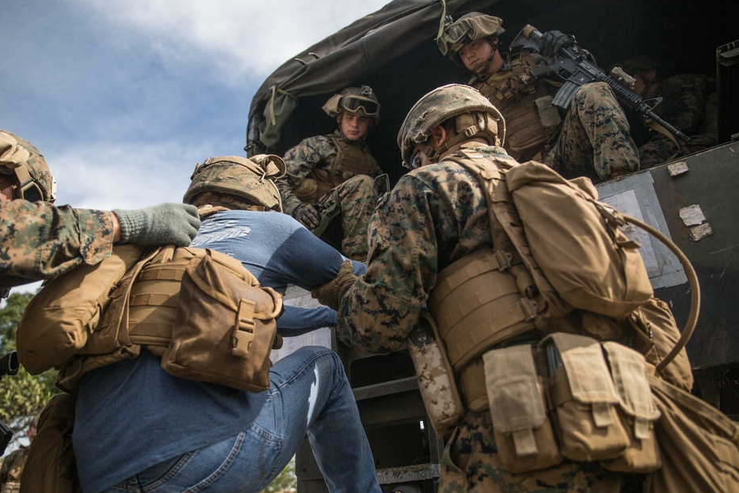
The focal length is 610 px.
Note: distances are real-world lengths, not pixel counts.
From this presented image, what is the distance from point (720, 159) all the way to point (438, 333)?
71.4 inches

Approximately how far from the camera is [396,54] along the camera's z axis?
4842 millimetres

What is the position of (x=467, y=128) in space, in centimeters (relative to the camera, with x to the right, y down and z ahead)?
(41, -49, 254)

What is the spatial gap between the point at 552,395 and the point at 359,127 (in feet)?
13.2

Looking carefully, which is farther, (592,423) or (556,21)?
(556,21)

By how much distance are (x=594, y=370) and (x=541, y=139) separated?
10.9 ft

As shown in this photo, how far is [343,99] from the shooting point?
5.30 metres

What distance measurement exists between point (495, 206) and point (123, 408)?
1.33 metres

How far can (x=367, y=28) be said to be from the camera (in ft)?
16.7

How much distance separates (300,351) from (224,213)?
2.18 ft

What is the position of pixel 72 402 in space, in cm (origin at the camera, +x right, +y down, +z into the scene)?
(-106, 56, 216)

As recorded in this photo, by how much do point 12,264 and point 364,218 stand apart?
320cm

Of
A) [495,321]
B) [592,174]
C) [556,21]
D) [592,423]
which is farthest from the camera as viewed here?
[556,21]

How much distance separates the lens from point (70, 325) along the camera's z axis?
174 centimetres

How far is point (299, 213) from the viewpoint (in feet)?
16.6

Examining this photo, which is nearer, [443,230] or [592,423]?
[592,423]

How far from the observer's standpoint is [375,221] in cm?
228

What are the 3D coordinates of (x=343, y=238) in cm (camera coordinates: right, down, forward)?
(-22, -6, 511)

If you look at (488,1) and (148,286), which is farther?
(488,1)

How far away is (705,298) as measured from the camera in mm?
2734

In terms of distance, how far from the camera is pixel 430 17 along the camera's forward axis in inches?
184

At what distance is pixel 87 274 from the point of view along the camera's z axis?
187 cm

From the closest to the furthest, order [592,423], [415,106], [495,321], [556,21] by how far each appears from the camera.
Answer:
[592,423], [495,321], [415,106], [556,21]
